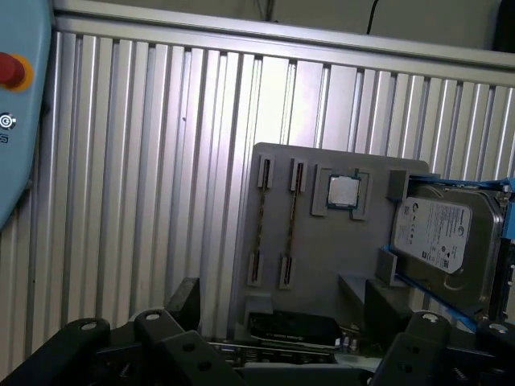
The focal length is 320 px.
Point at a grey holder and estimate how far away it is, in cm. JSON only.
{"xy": [322, 242], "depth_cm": 36.6}
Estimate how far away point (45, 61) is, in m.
0.323
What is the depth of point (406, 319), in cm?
12.2
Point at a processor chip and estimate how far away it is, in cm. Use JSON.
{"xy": [344, 192], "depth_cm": 35.1}
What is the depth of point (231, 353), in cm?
36.5
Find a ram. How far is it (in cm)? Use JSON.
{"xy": [291, 221], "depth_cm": 35.8}
